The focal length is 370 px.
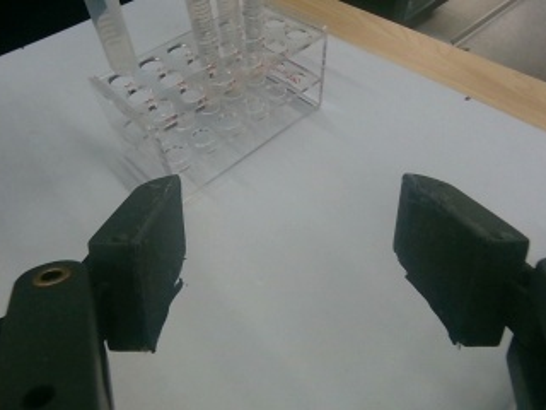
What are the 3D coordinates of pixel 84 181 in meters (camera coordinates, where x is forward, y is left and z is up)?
(0.285, 0.147, 0.018)

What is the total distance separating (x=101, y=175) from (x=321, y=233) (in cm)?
17.7

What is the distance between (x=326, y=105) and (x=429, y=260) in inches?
10.28

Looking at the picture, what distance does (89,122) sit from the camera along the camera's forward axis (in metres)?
0.327

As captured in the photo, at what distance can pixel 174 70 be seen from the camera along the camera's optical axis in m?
0.252

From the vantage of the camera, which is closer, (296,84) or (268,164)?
(268,164)

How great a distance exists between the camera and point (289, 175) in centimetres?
28.2

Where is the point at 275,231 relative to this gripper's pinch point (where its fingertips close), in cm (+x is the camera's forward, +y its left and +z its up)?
(14.0, 0.4, -0.9)

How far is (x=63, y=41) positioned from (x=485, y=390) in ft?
1.630

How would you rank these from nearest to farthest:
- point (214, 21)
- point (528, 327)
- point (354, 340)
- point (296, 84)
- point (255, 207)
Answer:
1. point (528, 327)
2. point (354, 340)
3. point (255, 207)
4. point (214, 21)
5. point (296, 84)

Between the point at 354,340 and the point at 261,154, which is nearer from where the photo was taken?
the point at 354,340

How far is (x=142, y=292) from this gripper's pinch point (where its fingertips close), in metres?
0.052

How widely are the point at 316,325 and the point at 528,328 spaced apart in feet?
0.503

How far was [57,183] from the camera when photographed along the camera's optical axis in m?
0.284

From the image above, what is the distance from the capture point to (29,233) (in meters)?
0.257

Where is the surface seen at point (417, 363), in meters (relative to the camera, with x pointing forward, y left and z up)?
(0.200, -0.077, -0.085)

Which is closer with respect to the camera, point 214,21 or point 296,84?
point 214,21

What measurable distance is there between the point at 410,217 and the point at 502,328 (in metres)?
0.032

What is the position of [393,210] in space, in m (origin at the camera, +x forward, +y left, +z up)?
(0.260, -0.084, -0.004)

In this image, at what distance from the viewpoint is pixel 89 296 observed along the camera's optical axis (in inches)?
2.51

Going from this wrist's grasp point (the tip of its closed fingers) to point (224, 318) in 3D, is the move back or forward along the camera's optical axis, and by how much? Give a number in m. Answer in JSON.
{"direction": "forward", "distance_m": 0.105}

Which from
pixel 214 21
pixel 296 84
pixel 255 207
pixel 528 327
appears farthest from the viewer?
pixel 296 84

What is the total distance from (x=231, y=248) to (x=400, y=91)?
21.5 cm

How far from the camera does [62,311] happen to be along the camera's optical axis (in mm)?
60

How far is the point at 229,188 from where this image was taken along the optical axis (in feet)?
0.905

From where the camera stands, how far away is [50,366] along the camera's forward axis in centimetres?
5.0

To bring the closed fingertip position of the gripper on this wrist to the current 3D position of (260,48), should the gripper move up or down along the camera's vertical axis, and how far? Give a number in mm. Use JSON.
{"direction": "up", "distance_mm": 120}
